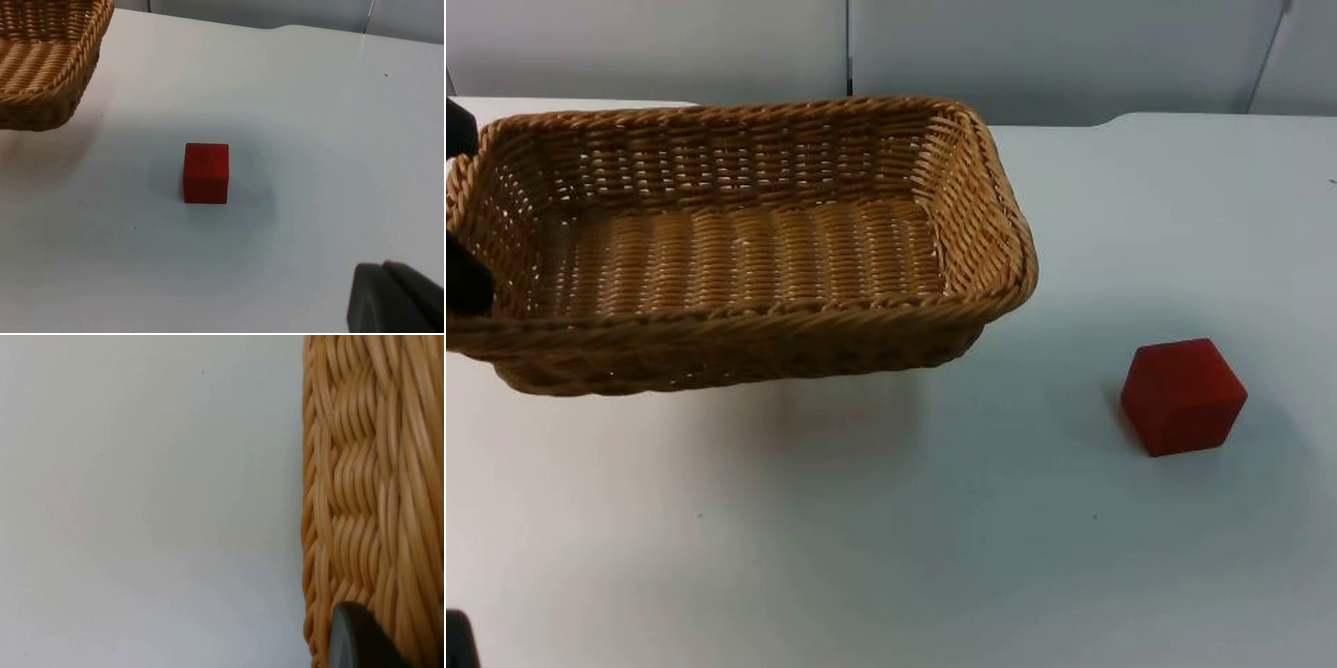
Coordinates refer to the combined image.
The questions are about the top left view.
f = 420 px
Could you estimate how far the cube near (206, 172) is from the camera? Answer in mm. The camera is 446 millimeters from the cube near (206, 172).
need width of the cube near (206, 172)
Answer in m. Something like 0.048 meters.
